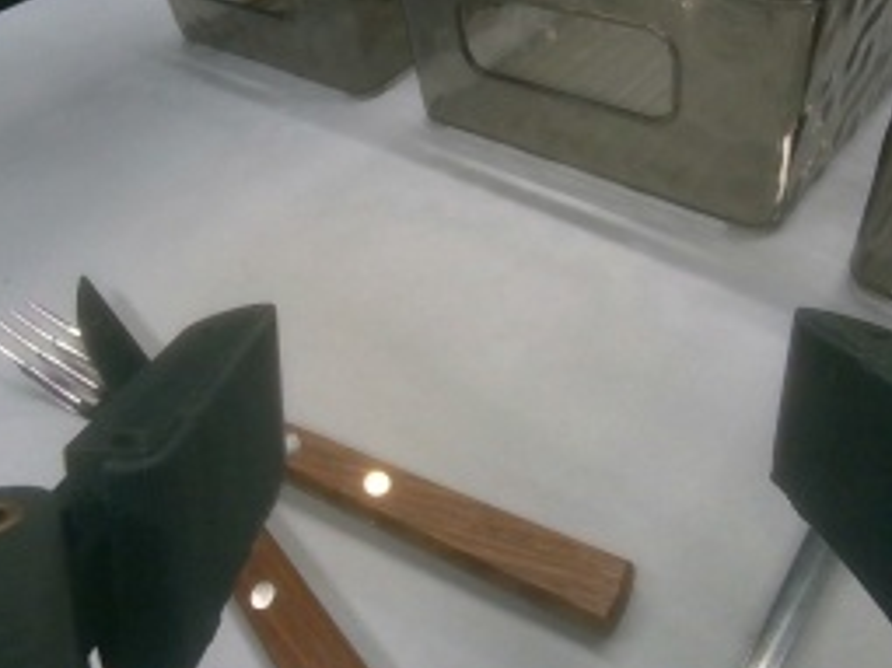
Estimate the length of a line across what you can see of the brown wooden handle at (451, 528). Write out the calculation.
True span: about 1.5 cm
Opposite edges: (439, 553), (468, 494)
Span in pixels = sqrt((468 - 439)^2 + (553 - 494)^2) = 66 px
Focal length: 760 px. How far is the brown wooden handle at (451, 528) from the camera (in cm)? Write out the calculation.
Distance = focal length * true span / span in pixels = 760 * 1.5 / 66 = 17.3 cm
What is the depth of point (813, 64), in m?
0.20
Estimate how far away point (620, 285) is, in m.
0.23
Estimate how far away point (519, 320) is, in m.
0.23
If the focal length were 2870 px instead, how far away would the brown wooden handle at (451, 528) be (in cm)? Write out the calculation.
Distance = focal length * true span / span in pixels = 2870 * 1.5 / 66 = 65.2 cm
